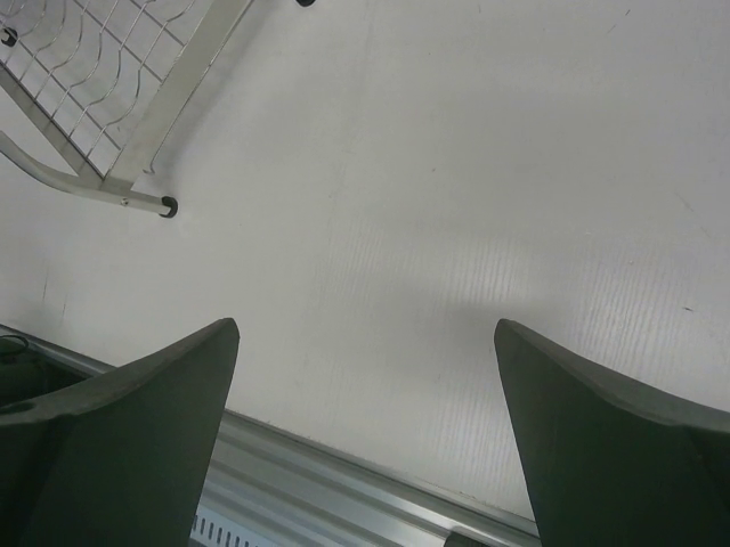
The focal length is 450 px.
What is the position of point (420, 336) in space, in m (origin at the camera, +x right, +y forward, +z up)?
(0.045, 0.375, -0.048)

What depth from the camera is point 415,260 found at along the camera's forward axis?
1.242 feet

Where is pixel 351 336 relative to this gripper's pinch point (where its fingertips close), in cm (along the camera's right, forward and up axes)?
(-1.2, 24.9, -3.3)

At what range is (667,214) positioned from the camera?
311 millimetres

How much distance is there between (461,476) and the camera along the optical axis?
1.176 feet

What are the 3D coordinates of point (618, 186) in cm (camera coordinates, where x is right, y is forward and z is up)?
(18.5, 32.3, 6.8)

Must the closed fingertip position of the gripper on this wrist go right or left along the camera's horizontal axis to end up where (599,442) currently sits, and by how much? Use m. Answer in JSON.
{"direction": "right", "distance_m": 0.045}

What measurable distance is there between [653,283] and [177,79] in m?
0.423

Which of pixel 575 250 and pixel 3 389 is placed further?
pixel 3 389

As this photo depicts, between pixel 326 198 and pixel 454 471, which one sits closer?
pixel 454 471

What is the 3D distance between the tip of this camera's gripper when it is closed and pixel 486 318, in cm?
22.8

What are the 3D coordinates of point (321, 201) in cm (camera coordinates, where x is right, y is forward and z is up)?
(-4.2, 41.5, 7.3)

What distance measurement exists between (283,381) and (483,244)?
0.223 metres

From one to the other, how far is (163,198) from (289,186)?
0.498 feet

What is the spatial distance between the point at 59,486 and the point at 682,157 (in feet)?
1.246

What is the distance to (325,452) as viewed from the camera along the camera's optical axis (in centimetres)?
40.5

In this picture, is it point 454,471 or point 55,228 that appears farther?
point 55,228

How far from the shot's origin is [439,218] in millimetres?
372

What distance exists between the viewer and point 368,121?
40.0 cm

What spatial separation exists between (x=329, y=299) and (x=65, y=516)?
1.115 feet

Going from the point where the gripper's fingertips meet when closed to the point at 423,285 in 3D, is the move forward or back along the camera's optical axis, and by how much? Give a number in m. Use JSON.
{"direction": "forward", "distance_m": 0.226}

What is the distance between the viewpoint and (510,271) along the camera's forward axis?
1.147 feet

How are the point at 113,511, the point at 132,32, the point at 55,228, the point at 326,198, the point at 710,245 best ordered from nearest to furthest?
the point at 113,511 < the point at 710,245 < the point at 326,198 < the point at 132,32 < the point at 55,228

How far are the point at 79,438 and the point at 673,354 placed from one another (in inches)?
13.89

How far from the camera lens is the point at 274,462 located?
1.389 ft

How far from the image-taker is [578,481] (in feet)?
0.300

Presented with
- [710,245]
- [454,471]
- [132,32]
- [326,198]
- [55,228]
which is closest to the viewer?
[710,245]
